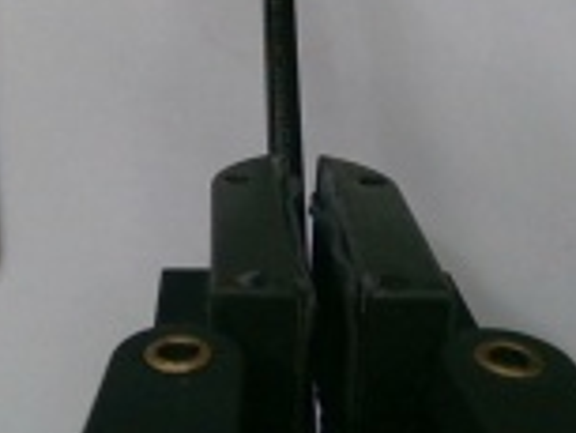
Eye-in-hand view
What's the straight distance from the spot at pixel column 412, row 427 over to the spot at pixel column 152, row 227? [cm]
9.0
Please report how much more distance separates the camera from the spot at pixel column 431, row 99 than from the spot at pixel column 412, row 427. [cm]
8.9
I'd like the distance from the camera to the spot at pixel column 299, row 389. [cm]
7.6
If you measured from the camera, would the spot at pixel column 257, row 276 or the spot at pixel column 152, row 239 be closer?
spot at pixel column 257, row 276
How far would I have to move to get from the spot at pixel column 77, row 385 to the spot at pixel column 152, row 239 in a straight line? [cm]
3.0
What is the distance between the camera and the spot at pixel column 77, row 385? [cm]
14.3
